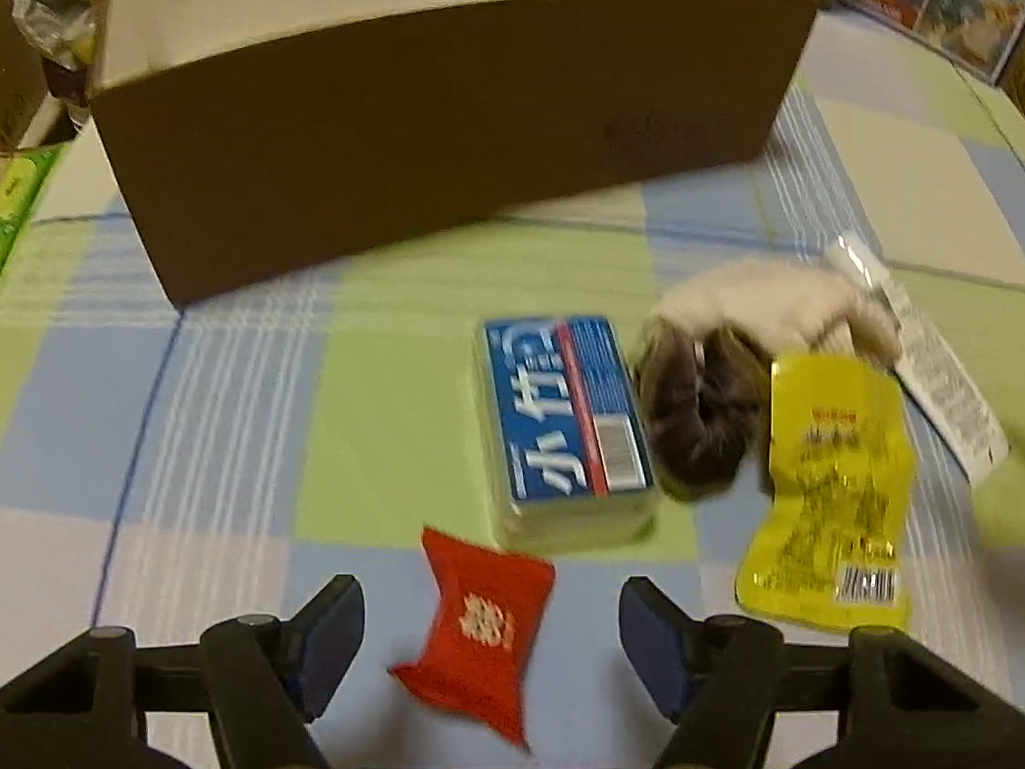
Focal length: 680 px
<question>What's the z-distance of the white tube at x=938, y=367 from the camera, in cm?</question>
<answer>About 28.2cm.</answer>
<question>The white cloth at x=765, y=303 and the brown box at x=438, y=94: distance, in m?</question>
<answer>About 0.153m.</answer>
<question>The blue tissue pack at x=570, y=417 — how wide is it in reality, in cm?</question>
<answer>About 5.4cm.</answer>
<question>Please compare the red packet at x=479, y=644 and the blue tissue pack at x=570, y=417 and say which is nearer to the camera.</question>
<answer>The red packet.</answer>
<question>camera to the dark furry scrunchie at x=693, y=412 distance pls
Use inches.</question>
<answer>About 9.2in.</answer>
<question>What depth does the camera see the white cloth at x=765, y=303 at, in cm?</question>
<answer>About 24.4cm.</answer>
